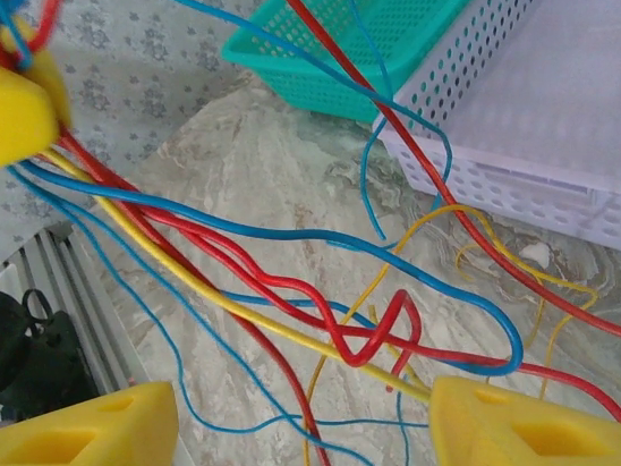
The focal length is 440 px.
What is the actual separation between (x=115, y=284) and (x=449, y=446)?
49.8cm

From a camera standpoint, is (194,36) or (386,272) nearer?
(386,272)

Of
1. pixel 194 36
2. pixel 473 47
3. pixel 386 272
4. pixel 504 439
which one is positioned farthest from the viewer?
pixel 194 36

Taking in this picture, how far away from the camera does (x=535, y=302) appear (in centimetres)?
30.5

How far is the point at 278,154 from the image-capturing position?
1.716 feet

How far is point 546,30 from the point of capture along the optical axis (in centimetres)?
45.1

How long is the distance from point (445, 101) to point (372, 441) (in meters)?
0.295

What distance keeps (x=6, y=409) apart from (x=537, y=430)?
1.774ft

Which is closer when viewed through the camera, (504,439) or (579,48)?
(504,439)

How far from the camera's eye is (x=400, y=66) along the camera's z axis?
0.347 m

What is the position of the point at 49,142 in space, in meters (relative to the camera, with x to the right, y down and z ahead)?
(-0.065, -0.023, 0.108)

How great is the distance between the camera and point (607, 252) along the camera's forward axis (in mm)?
304

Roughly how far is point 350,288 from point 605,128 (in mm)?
242

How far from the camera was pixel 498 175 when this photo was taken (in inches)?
11.62

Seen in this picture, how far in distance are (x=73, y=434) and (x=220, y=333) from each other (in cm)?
34.0

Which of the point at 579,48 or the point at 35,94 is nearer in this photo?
the point at 35,94

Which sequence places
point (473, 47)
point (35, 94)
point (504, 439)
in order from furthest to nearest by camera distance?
point (473, 47) > point (35, 94) > point (504, 439)

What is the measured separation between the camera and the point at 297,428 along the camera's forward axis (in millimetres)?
318

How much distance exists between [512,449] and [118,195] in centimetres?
10.4

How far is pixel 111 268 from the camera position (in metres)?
0.513

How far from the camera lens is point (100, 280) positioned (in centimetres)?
52.7

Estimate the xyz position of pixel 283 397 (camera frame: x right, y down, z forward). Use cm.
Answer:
(-2.1, 12.7, 34.0)

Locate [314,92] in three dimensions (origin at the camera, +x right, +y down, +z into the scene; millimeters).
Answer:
(4, -149, 468)
